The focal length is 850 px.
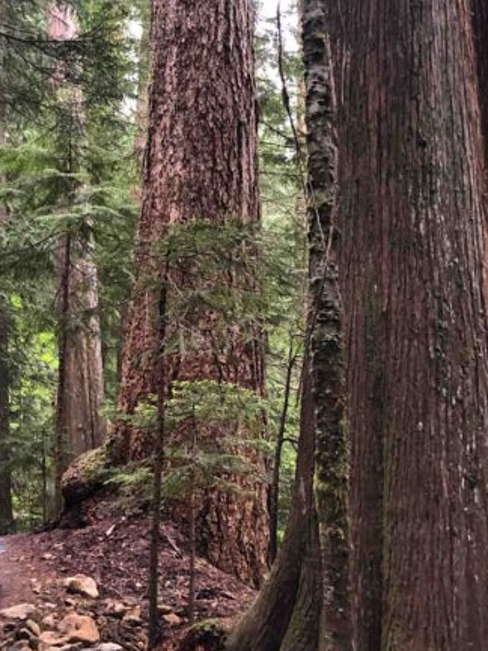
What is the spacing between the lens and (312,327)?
158 inches

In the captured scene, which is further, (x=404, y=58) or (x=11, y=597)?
(x=11, y=597)

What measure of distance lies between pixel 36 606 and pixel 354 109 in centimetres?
460

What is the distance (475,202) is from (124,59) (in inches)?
224

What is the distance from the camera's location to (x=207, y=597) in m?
6.73

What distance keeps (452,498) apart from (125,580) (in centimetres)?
390

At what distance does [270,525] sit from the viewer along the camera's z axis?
26.1 feet

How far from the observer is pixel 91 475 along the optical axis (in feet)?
28.8

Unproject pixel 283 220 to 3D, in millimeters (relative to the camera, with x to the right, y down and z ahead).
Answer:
(477, -1288, 10440)

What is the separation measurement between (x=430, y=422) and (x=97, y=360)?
8478 mm

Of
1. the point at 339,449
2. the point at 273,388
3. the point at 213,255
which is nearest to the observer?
the point at 339,449

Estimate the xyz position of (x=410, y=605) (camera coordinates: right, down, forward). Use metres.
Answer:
(0.73, 1.24, 4.36)

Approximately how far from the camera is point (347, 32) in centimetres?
475

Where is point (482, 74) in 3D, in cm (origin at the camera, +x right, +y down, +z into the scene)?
(148, -157, 534)

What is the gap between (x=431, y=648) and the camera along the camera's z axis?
14.1 ft

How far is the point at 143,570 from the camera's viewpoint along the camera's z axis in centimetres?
766

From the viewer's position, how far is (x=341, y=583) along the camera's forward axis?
3666 mm

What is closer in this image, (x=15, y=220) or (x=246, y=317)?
(x=246, y=317)

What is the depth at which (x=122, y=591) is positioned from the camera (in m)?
7.31

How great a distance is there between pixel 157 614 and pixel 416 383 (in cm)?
252

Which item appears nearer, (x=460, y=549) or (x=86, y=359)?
(x=460, y=549)

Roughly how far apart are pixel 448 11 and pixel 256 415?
8.54 feet

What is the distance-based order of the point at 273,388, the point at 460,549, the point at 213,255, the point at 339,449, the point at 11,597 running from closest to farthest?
the point at 339,449
the point at 460,549
the point at 213,255
the point at 11,597
the point at 273,388
